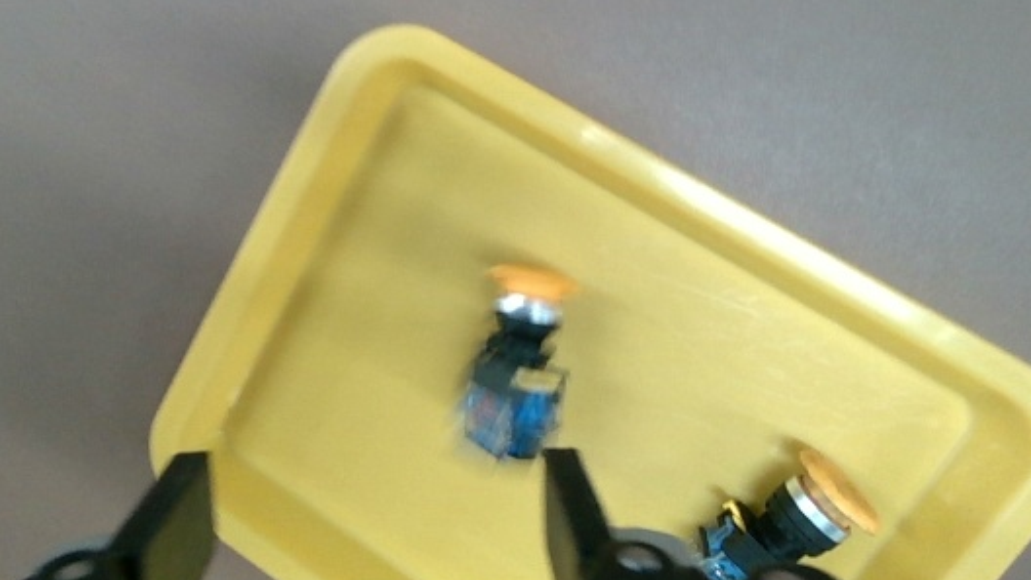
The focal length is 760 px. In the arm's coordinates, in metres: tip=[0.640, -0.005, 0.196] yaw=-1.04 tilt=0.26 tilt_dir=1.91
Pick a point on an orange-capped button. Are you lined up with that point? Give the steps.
Orange-capped button: pixel (514, 366)
Where the gripper would land: (504, 307)
Error right in the picture ≈ 0.006 m
Error up in the picture ≈ -0.023 m
Picture right, in the arm's axes = (cos(yaw), sin(yaw)) = (cos(-1.04), sin(-1.04)) = (0.506, -0.862)
Picture up, in the arm's axes = (-sin(yaw), cos(yaw)) = (0.862, 0.506)
Move = error right × picture right + error up × picture up = 0.006 × (0.506, -0.862) + (-0.023) × (0.862, 0.506) = (-0.017, -0.017) m
Goal = tip + move = (0.640, -0.005) + (-0.017, -0.017) = (0.623, -0.022) m
Distance to move = √((-0.017)² + (-0.017)²) = 0.024 m
Lined up (within 0.02 m)? 0.024 ≥ 0.02, so no
